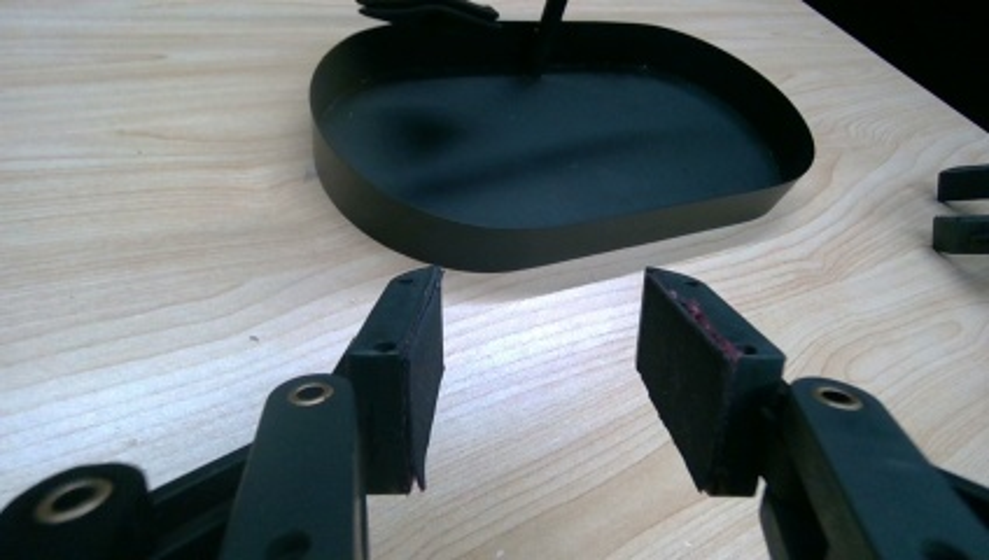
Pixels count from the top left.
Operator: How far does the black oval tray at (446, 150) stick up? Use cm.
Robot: 2.9cm.
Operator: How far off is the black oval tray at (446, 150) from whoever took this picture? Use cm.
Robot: 26.2cm.
